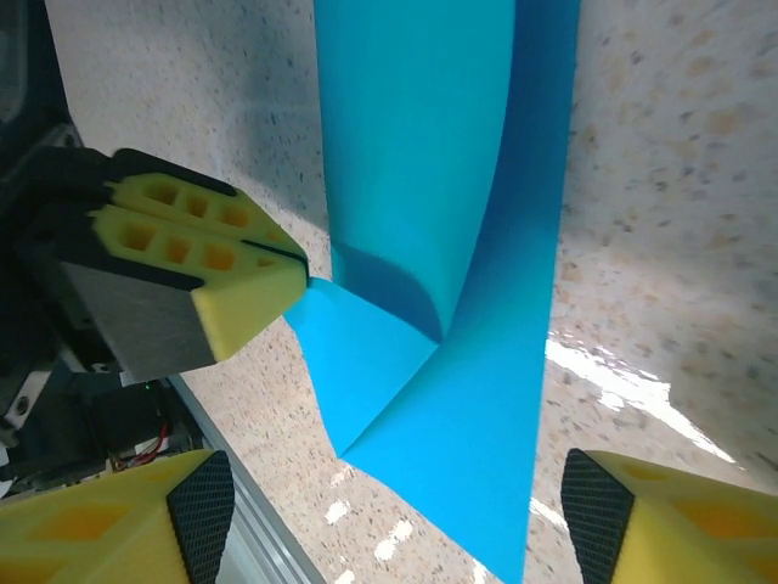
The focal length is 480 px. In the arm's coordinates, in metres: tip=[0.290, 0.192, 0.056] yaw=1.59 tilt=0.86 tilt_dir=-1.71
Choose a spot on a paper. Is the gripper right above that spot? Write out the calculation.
Paper: at (422, 353)
Where the gripper would land: (544, 385)
Error right in the image ≈ -0.044 m
Error up in the image ≈ -0.006 m (measured in the arm's xy plane; from this camera angle, the point appears above the landing spot)
Image right, in the arm's axes = (cos(yaw), sin(yaw)) = (cos(1.59), sin(1.59)) = (-0.019, 1.000)
Image up, in the arm's axes = (-sin(yaw), cos(yaw)) = (-1.000, -0.019)
Move = error right × image right + error up × image up = -0.044 × (-0.019, 1.000) + (-0.006) × (-1.000, -0.019) = (0.007, -0.044) m
Target = tip + move = (0.290, 0.192) + (0.007, -0.044) = (0.297, 0.148) m
Distance to move = √(0.007² + (-0.044)²) = 0.045 m
Lined up (within 0.02 m)? 0.045 ≥ 0.02, so no
